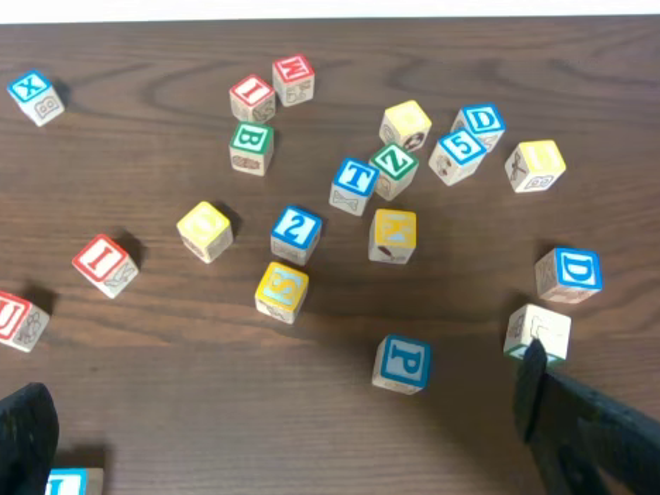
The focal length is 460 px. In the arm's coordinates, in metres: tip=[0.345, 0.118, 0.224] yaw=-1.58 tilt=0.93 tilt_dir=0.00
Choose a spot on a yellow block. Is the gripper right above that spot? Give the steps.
Yellow block: at (203, 224)
Where the gripper would land: (284, 474)
Gap right in the image ≈ -0.061 m
Gap up in the image ≈ 0.166 m
Image right, in the arm's axes = (cos(yaw), sin(yaw)) = (cos(-1.58), sin(-1.58)) = (-0.009, -1.000)
Image up, in the arm's axes = (-sin(yaw), cos(yaw)) = (1.000, -0.009)
Move = gap right × image right + gap up × image up = -0.061 × (-0.009, -1.000) + 0.166 × (1.000, -0.009) = (0.167, 0.060) m
Target = tip + move = (0.345, 0.118) + (0.167, 0.060) = (0.512, 0.178) m
Distance to move = √(0.167² + 0.060²) = 0.177 m
Lined up (within 0.02 m)? 0.177 ≥ 0.02, so no
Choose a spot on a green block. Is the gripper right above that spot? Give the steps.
Green block: at (253, 134)
Where the gripper would land: (284, 474)
Gap right in the image ≈ -0.026 m
Gap up in the image ≈ 0.252 m
Image right, in the arm's axes = (cos(yaw), sin(yaw)) = (cos(-1.58), sin(-1.58)) = (-0.009, -1.000)
Image up, in the arm's axes = (-sin(yaw), cos(yaw)) = (1.000, -0.009)
Move = gap right × image right + gap up × image up = -0.026 × (-0.009, -1.000) + 0.252 × (1.000, -0.009) = (0.252, 0.024) m
Target = tip + move = (0.345, 0.118) + (0.252, 0.024) = (0.597, 0.142) m
Distance to move = √(0.252² + 0.024²) = 0.253 m
Lined up (within 0.02 m)? 0.253 ≥ 0.02, so no
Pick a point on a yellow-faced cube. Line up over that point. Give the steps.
Yellow-faced cube: at (281, 289)
Where the gripper would land: (284, 474)
Gap right in the image ≈ -0.002 m
Gap up in the image ≈ 0.115 m
Image right, in the arm's axes = (cos(yaw), sin(yaw)) = (cos(-1.58), sin(-1.58)) = (-0.009, -1.000)
Image up, in the arm's axes = (-sin(yaw), cos(yaw)) = (1.000, -0.009)
Move = gap right × image right + gap up × image up = -0.002 × (-0.009, -1.000) + 0.115 × (1.000, -0.009) = (0.115, 0.001) m
Target = tip + move = (0.345, 0.118) + (0.115, 0.001) = (0.460, 0.119) m
Distance to move = √(0.115² + 0.001²) = 0.115 m
Already lined up (within 0.02 m)? 0.115 ≥ 0.02, so no
